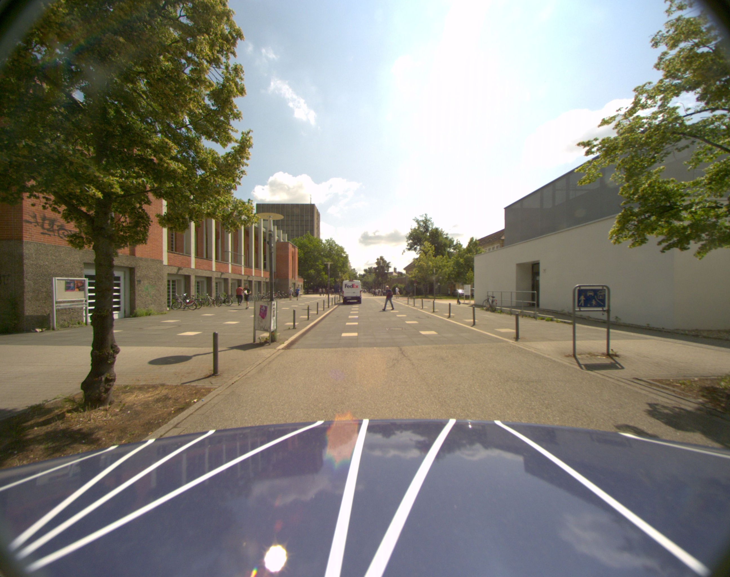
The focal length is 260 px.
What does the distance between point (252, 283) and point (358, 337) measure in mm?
26956

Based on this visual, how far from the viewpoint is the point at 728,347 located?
21.7 feet

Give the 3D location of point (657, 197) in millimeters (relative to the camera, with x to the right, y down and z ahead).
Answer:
(4979, -1597, 4388)

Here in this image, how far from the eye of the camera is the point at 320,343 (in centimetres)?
828

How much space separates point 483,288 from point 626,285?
38.4 ft

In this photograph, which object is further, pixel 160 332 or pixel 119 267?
pixel 119 267

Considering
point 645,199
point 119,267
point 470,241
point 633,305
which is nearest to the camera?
point 645,199

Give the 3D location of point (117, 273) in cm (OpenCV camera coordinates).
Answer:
(-1193, -84, 1231)

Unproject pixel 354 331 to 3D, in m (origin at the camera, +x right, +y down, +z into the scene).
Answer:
(-0.50, 1.63, 10.38)

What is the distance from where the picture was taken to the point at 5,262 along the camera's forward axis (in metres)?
8.53

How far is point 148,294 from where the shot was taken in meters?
13.6

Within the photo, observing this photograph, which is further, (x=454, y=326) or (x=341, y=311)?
(x=341, y=311)

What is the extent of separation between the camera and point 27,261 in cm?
868

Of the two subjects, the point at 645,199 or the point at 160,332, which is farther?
the point at 160,332

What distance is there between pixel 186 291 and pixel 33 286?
11680mm

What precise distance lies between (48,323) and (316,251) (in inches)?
2695

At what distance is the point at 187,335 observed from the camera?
9240mm

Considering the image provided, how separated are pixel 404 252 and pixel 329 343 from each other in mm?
54911

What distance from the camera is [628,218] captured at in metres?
4.44

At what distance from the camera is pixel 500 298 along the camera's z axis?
62.5ft

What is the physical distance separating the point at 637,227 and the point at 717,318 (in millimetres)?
8663

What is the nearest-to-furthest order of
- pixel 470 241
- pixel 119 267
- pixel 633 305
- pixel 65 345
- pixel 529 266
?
1. pixel 65 345
2. pixel 633 305
3. pixel 119 267
4. pixel 529 266
5. pixel 470 241

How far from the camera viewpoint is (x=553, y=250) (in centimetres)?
1380
